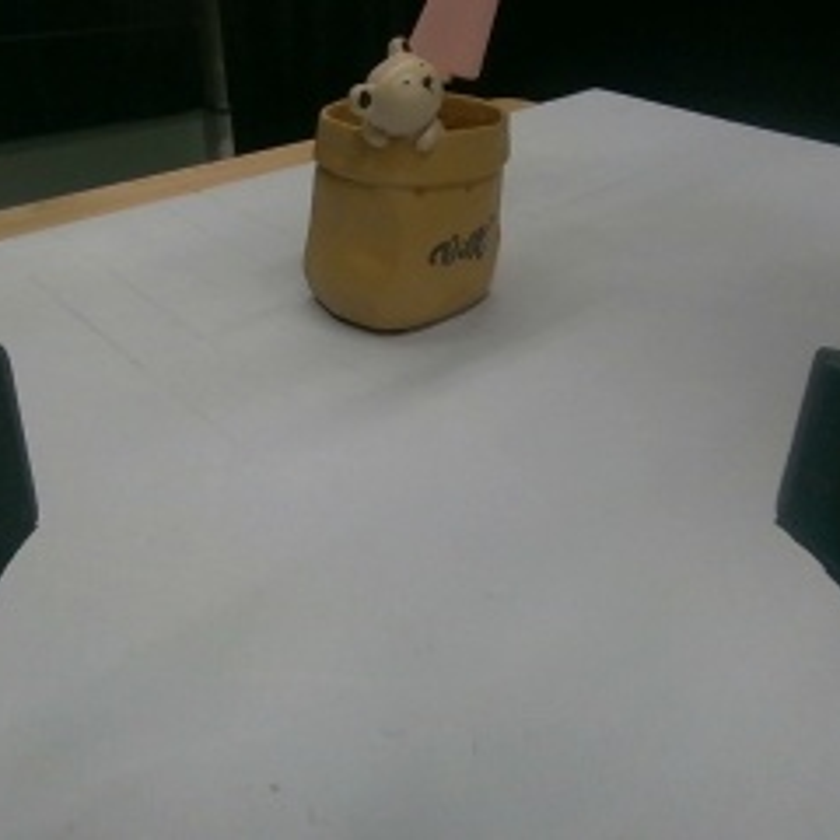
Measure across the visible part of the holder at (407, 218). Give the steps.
Physical span ≈ 7.4 cm
Opposite edges: (313, 203), (498, 221)
Apparent span = sqrt((498 - 313)^2 + (221 - 203)^2) = 186 px
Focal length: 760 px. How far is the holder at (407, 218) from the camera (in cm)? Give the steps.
Distance = focal length * physical span / apparent span = 760 * 7.4 / 186 = 30.2 cm
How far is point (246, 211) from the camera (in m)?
0.417
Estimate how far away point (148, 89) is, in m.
1.709
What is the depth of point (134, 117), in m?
1.720
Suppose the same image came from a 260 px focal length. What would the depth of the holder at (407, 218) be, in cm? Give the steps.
Distance = focal length * physical span / apparent span = 260 * 7.4 / 186 = 10.3 cm
